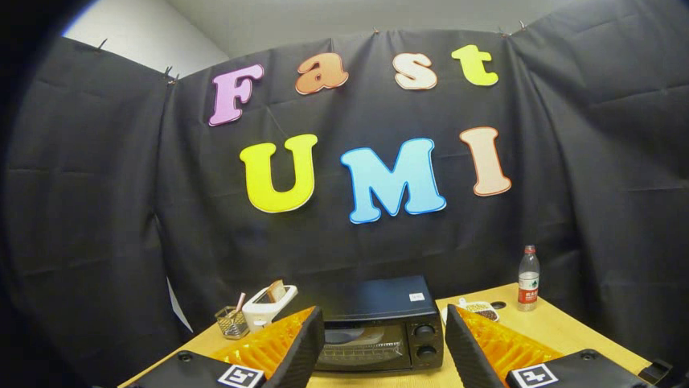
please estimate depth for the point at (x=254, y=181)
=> 95.4 centimeters.
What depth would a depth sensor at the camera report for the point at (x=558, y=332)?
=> 37.7 centimeters.
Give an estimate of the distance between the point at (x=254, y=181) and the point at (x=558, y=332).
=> 112.6 centimeters.
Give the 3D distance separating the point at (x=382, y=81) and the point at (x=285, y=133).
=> 44.5 centimeters.
